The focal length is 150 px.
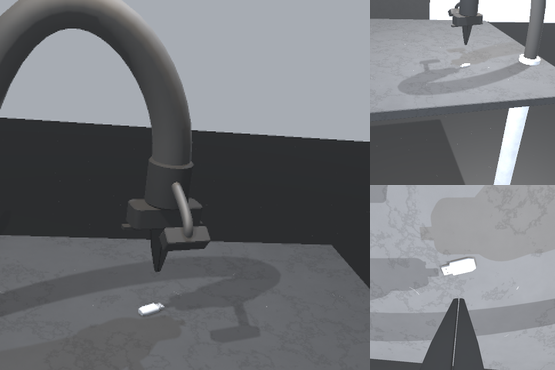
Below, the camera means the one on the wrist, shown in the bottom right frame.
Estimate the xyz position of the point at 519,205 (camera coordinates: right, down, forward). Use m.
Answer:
(0.061, -0.077, 0.157)

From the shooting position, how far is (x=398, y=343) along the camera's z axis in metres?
0.30

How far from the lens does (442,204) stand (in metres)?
0.16

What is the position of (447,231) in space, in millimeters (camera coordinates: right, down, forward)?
(-16, -53, 175)

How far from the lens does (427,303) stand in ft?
0.80

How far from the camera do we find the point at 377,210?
165mm

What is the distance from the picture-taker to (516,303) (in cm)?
23.9

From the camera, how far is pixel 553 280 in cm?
21.2

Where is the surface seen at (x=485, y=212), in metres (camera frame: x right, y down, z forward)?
(0.025, -0.071, 0.162)

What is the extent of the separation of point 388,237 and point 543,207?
17.8cm

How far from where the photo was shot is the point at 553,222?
0.543 feet

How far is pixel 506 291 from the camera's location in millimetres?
225

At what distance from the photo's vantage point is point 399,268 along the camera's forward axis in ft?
0.67

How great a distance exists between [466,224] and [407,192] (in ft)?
0.21

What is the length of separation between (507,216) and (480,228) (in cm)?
3.2
